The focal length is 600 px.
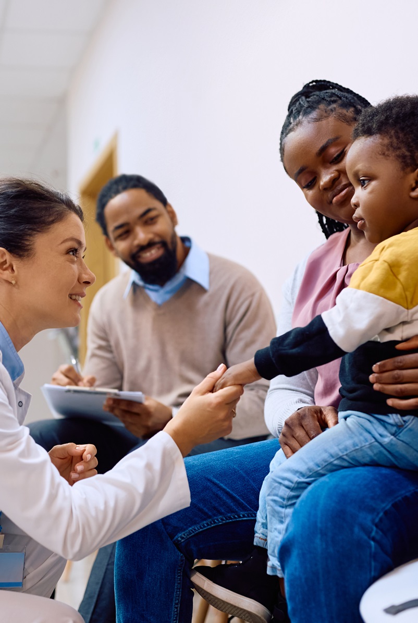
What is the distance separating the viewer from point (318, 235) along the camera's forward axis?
1.58 metres

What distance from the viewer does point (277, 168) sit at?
1.71m

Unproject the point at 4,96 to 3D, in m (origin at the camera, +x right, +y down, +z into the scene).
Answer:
(-1.55, -1.63, 4.58)

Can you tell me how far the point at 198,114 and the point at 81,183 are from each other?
2.40 meters

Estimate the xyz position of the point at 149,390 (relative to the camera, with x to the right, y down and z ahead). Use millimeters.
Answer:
(-190, 252, 1915)

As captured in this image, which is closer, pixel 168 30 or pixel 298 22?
pixel 298 22

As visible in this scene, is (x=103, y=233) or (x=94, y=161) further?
(x=94, y=161)

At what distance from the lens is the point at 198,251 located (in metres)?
2.00

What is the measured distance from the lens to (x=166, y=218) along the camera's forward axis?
2.10 m

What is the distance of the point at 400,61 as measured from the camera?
1.30m

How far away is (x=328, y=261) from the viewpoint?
1.21m

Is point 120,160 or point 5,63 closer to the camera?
point 120,160

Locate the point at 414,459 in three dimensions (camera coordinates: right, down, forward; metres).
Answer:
(0.28, 0.20, 0.83)

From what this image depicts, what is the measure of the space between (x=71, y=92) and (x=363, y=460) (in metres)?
4.26

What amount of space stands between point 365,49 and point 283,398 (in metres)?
0.83

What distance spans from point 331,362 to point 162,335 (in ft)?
2.99

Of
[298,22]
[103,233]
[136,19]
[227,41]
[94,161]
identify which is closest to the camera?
[298,22]

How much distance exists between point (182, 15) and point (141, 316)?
1.18 m

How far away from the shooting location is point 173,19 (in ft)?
7.81

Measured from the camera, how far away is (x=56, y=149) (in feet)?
18.0

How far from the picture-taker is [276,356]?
2.99ft

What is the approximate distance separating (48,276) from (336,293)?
1.74ft

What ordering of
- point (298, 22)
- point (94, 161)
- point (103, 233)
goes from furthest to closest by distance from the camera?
point (94, 161), point (103, 233), point (298, 22)
